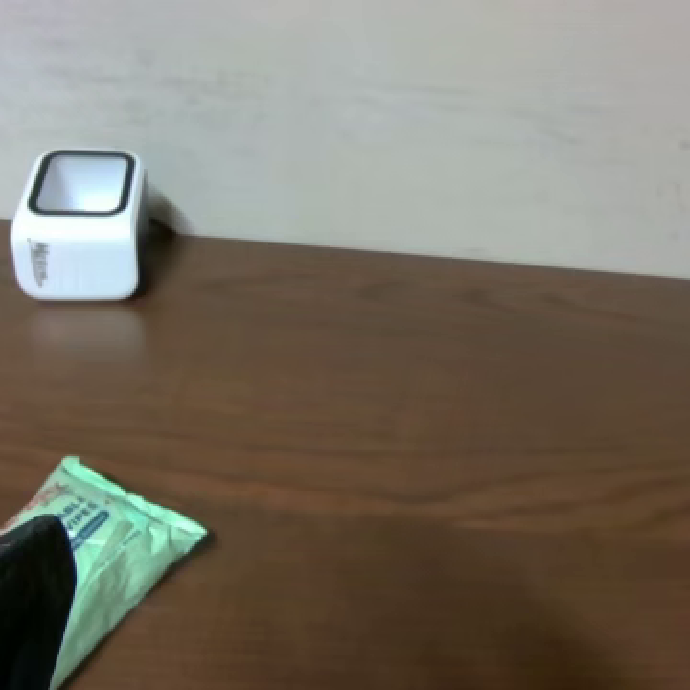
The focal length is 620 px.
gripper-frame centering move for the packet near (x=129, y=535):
0.108 m to the left, 0.110 m down
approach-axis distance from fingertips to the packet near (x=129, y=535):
0.129 m
